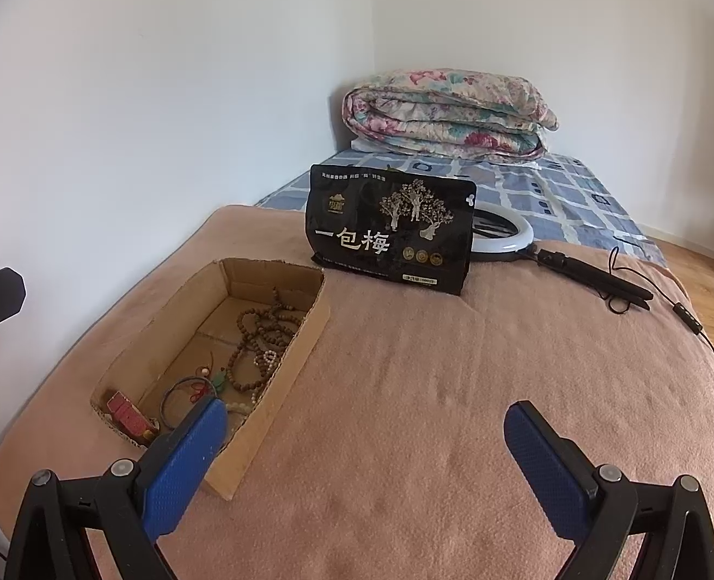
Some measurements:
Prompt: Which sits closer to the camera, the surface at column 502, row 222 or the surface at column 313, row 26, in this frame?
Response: The surface at column 502, row 222.

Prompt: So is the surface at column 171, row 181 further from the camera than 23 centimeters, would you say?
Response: Yes.

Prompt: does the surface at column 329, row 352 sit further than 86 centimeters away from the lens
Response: No.

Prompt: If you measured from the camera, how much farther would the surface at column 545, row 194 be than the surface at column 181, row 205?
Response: 22.3 centimeters.

